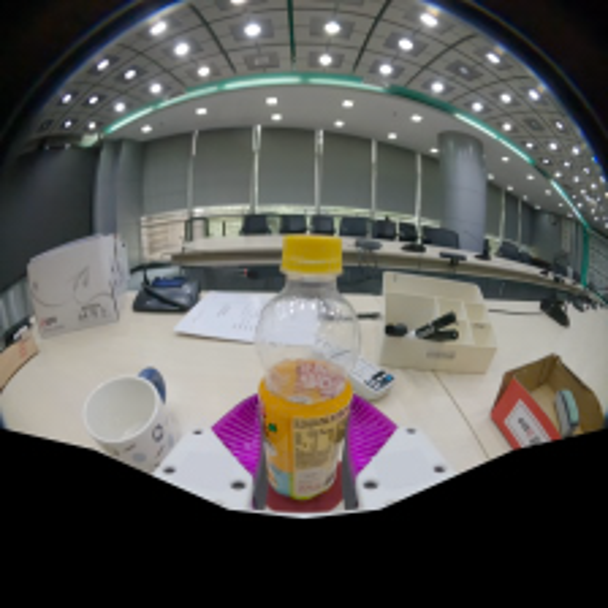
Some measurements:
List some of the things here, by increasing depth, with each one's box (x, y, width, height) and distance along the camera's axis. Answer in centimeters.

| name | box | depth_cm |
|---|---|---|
| white remote control | [350, 358, 44, 44] | 29.5 |
| black marker | [415, 312, 41, 27] | 31.5 |
| beige organizer box | [380, 271, 117, 101] | 40.9 |
| white paper | [174, 290, 100, 52] | 50.3 |
| black office chair | [423, 225, 36, 25] | 289.9 |
| black office chair | [239, 214, 32, 22] | 423.4 |
| black office chair | [280, 214, 27, 19] | 446.5 |
| black office chair | [339, 217, 27, 19] | 469.7 |
| black office chair | [309, 214, 25, 22] | 471.0 |
| black office chair | [372, 217, 24, 25] | 497.4 |
| black office chair | [399, 223, 19, 19] | 523.8 |

